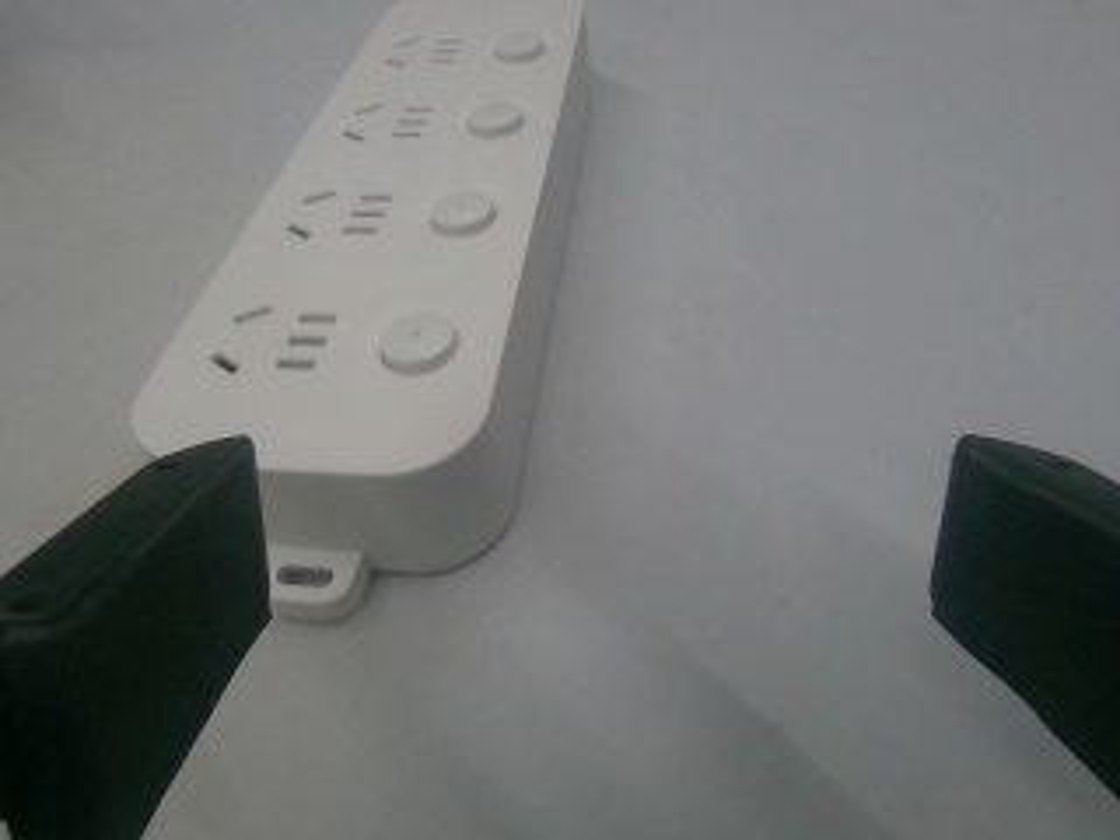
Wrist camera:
Looking at the picture, what's the actual width of the round button at <418, 344>?
Answer:
The round button at <418, 344> measures 0.5 in across.
